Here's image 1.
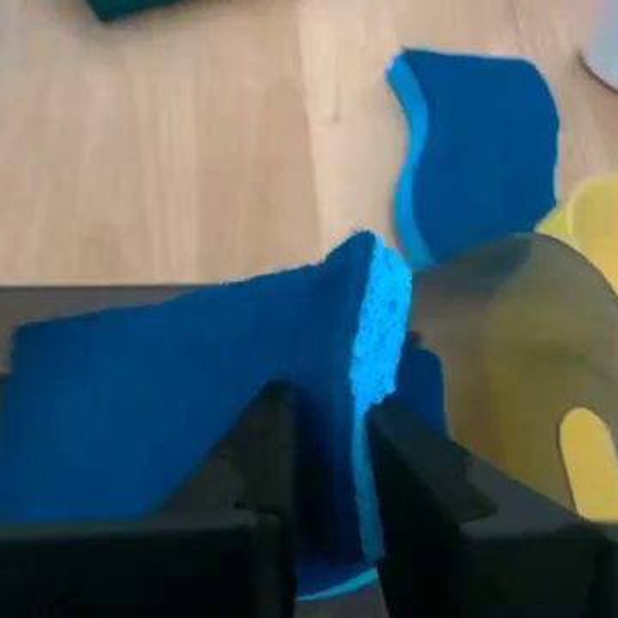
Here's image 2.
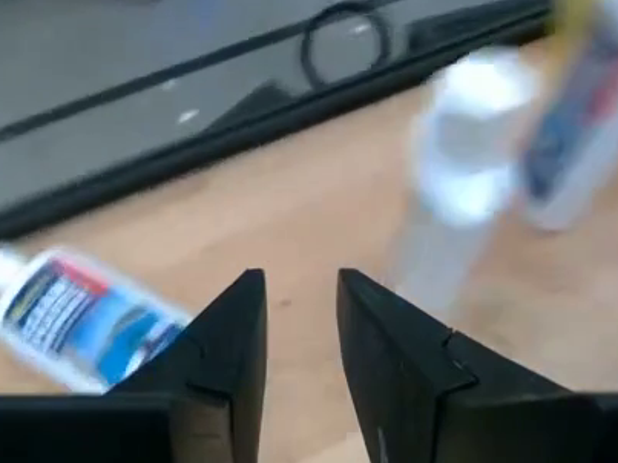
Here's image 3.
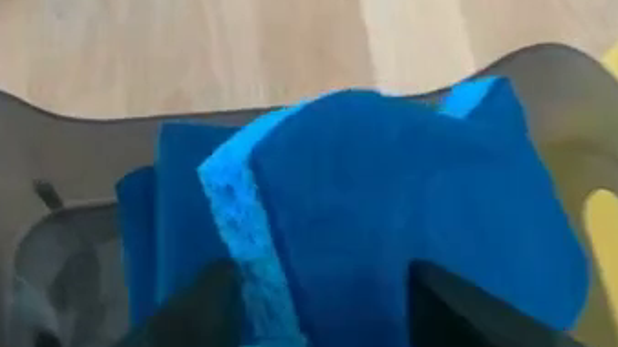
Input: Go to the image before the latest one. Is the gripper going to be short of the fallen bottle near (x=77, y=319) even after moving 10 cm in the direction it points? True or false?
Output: true
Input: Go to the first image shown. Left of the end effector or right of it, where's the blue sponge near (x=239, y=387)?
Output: left
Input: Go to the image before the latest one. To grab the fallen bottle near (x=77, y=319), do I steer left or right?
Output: left
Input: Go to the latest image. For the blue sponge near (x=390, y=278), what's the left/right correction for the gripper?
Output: right 1.1 cm
